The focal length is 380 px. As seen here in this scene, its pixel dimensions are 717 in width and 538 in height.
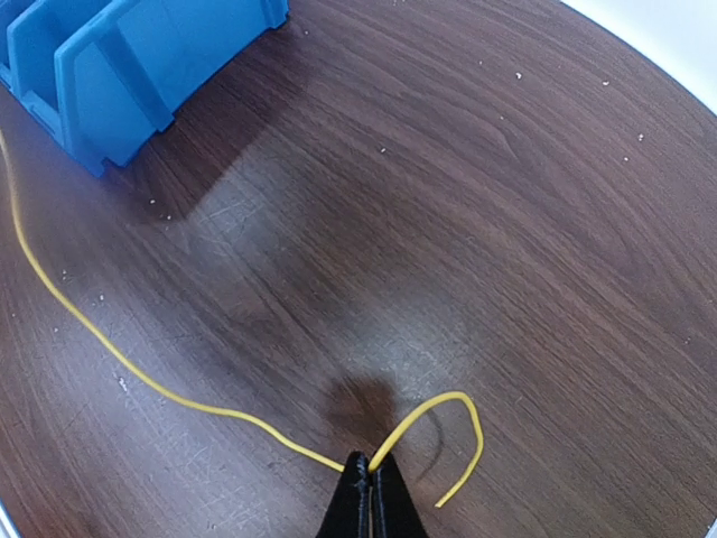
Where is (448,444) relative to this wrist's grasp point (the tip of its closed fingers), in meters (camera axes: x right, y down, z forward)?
(0.042, 0.038, 0.088)

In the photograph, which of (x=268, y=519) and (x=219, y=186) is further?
(x=219, y=186)

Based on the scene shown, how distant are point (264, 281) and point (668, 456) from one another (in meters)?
0.276

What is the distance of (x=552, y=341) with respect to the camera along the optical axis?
0.194 metres

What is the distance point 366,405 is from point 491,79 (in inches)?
9.75

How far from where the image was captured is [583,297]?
0.661 feet

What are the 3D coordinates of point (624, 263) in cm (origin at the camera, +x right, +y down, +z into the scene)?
(16.9, -0.2, 20.7)

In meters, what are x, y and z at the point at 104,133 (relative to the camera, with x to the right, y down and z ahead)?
(-0.180, -0.092, 0.211)

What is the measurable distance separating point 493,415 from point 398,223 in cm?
12.1

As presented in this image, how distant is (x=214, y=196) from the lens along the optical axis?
23.3 cm

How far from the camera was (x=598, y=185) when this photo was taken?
0.226 metres

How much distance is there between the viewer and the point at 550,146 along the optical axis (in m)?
0.237

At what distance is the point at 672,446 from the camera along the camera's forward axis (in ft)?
0.545

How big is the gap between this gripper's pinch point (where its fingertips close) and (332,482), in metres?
0.103

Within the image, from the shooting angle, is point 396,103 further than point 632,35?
No

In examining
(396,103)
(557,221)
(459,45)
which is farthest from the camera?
(459,45)

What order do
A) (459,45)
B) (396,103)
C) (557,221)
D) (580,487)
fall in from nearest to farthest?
(580,487) < (557,221) < (396,103) < (459,45)

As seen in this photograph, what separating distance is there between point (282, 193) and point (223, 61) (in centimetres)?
14.8

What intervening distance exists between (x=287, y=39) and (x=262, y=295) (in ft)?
0.733

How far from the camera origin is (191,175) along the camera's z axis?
24.0 centimetres

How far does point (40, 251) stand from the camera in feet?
0.750

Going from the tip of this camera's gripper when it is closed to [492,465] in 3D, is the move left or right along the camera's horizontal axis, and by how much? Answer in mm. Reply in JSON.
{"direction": "right", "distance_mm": 66}

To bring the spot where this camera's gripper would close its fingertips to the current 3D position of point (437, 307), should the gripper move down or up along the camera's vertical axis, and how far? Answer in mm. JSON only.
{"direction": "up", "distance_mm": 32}

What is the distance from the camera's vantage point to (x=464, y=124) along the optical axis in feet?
0.800

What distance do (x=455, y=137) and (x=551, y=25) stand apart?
0.195 metres

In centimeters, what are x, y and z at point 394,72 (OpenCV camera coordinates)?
(2.3, -14.7, 26.3)
